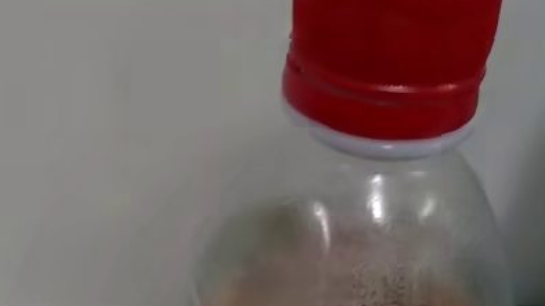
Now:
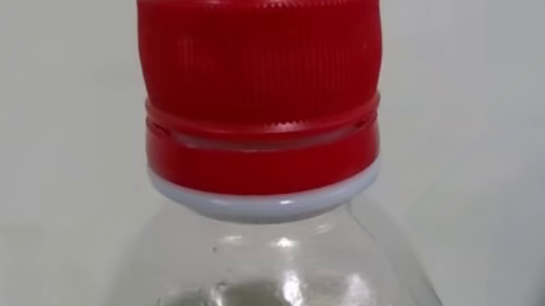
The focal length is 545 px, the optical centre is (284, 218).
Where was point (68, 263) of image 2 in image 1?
out of view
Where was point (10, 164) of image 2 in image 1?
out of view
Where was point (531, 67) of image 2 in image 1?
out of view
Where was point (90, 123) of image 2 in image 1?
out of view
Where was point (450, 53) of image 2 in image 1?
out of view
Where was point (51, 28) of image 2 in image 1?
out of view
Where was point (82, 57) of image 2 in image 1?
out of view
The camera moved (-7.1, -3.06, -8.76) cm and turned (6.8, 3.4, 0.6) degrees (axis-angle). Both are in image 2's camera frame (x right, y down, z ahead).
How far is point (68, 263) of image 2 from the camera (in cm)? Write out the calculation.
Same point in image 1: out of view, so can't triangulate
Estimated depth ≈ 26.1 cm
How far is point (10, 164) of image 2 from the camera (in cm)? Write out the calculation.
Same point in image 1: out of view, so can't triangulate
Estimated depth ≈ 23.0 cm
